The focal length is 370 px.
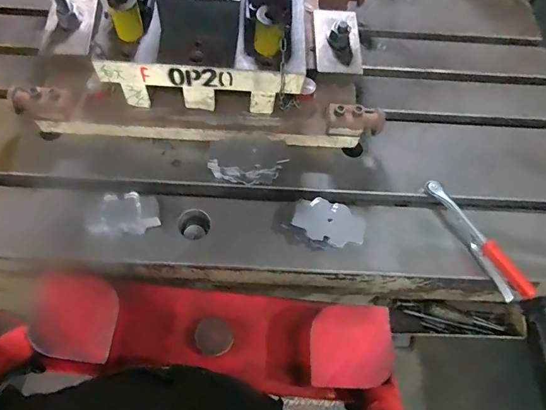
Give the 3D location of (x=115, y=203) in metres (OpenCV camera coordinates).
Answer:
(-0.245, -0.002, 0.567)

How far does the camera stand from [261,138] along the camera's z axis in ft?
2.11

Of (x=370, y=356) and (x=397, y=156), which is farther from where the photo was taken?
(x=397, y=156)

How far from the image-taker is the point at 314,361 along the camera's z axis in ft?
1.76

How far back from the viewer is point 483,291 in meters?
0.70

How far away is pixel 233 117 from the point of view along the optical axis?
65.6 cm

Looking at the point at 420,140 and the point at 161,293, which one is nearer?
the point at 161,293

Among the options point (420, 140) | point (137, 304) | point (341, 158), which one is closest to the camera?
point (137, 304)

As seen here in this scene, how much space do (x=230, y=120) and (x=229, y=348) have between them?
387 mm

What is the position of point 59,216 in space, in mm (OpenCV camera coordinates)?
(-383, 20, 645)

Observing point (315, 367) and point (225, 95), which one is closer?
point (315, 367)

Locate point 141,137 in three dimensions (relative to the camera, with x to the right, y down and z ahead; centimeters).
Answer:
(-23.2, -11.8, 64.5)

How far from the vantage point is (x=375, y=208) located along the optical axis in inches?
25.61

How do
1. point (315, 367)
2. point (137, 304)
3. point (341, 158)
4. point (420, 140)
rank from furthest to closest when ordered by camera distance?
point (420, 140)
point (341, 158)
point (137, 304)
point (315, 367)

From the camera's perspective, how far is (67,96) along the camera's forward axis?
61.7 cm

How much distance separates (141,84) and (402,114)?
479mm

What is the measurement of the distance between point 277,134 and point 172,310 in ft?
1.15

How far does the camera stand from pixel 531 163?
2.685 ft

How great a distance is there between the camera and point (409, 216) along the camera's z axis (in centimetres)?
65.4

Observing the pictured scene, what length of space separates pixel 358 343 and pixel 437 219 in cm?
25.1

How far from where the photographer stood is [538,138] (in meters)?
0.80

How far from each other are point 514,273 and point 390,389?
254mm

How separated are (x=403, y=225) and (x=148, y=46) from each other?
502mm
